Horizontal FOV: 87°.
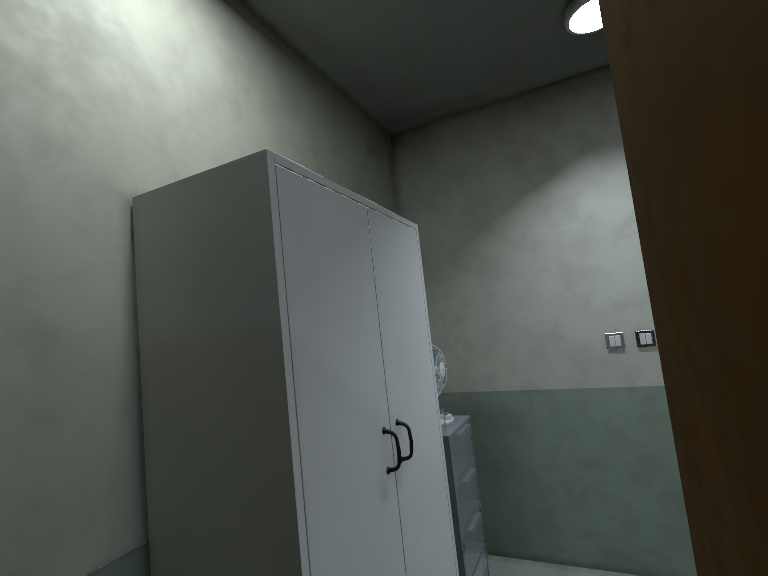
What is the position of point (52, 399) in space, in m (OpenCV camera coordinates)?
(-0.686, 0.231, 0.845)

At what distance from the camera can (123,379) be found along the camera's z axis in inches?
38.56

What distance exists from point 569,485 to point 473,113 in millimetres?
2253

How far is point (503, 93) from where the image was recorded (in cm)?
243.3

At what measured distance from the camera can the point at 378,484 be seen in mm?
1094

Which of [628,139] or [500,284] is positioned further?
[500,284]

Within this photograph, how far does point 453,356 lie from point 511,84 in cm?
164.0

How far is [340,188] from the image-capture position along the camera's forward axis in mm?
1133

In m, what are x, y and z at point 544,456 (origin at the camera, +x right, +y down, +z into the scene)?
(0.906, 0.951, 2.305)

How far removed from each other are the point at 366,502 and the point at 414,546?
1.146ft

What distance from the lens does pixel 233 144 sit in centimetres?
142.7

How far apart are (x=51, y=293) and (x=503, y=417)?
222.1 centimetres

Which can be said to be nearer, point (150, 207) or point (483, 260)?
point (150, 207)

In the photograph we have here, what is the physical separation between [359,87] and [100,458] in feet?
6.65

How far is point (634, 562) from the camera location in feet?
6.89

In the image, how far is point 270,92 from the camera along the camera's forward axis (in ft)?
5.45

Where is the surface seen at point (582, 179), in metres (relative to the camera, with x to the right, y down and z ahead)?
(1.110, -0.607, 2.283)

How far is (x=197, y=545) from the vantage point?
0.91 metres

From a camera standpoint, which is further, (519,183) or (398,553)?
(519,183)

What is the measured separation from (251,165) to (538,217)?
6.271 feet

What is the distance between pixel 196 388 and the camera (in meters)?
0.93

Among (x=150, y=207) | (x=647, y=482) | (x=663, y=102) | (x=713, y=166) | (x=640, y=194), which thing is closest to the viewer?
(x=713, y=166)

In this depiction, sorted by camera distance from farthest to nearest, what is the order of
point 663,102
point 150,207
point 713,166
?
point 150,207, point 663,102, point 713,166
